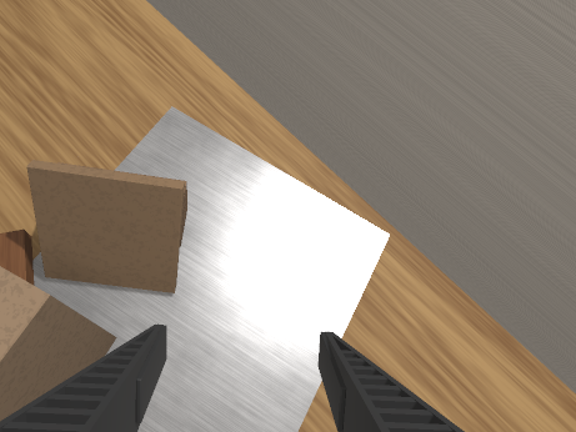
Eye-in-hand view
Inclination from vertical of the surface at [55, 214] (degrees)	31
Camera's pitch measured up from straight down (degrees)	26
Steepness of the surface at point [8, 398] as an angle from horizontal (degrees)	90
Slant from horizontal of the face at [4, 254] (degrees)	0
